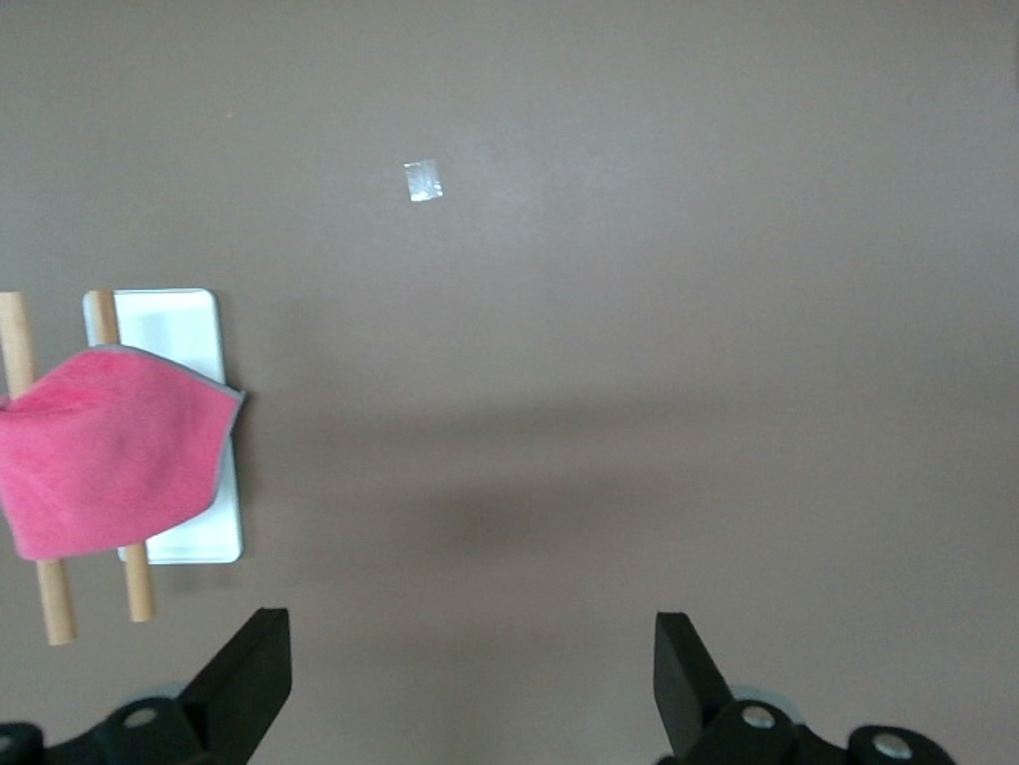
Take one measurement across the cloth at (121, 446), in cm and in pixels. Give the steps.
Physical size ~ 13.8 cm
Edges: (121, 346), (121, 545)
Apparent size = 545 - 346 = 199 px
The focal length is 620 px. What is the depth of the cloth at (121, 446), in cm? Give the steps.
Distance from the camera = focal length * physical size / apparent size = 620 * 13.8 / 199 = 43.0 cm
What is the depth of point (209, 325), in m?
0.512
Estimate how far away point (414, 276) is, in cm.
51.1
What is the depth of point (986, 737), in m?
0.577
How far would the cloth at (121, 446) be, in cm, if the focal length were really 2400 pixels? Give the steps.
Distance from the camera = focal length * physical size / apparent size = 2400 * 13.8 / 199 = 166.4 cm
